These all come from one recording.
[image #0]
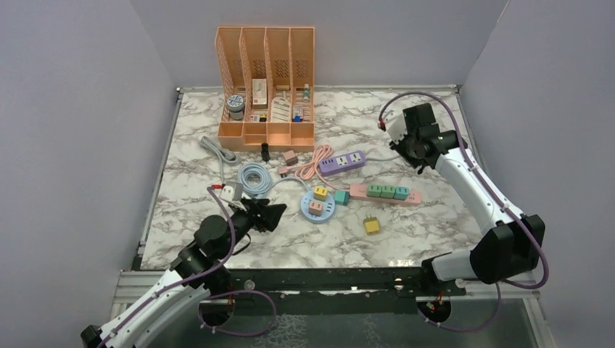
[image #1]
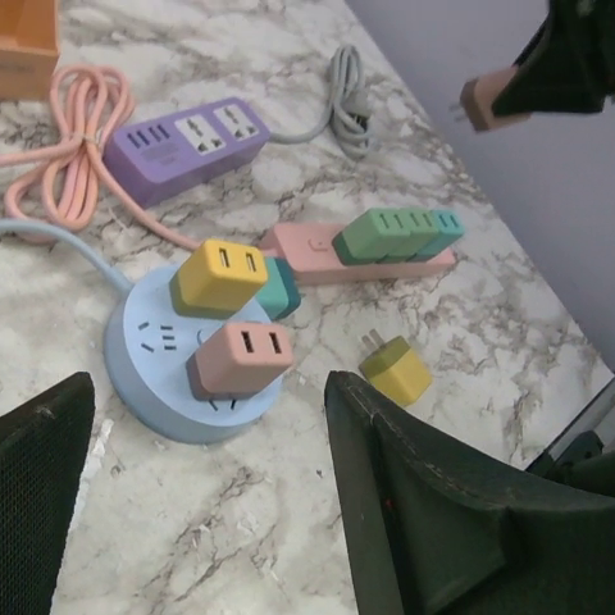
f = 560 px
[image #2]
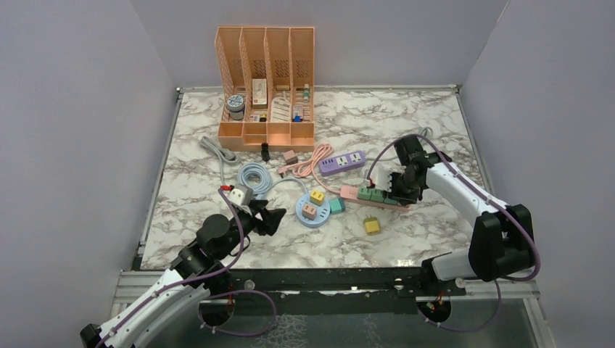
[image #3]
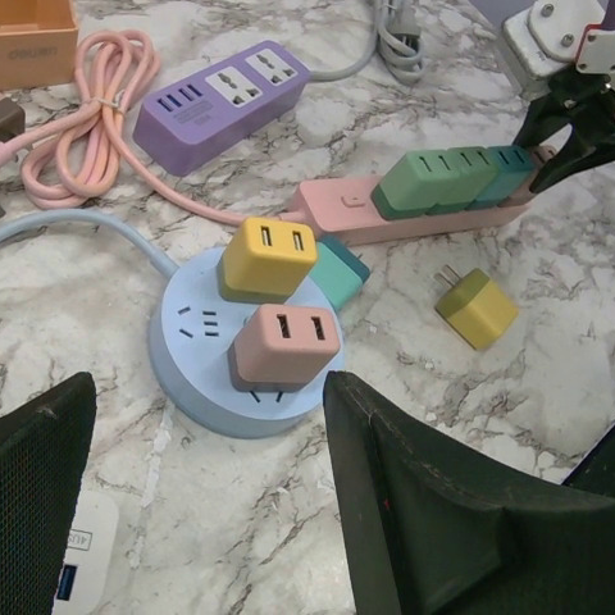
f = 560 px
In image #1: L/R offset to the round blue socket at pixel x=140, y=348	Left 4 cm
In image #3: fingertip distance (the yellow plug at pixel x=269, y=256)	14 cm
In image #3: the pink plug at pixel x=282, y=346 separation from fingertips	10 cm
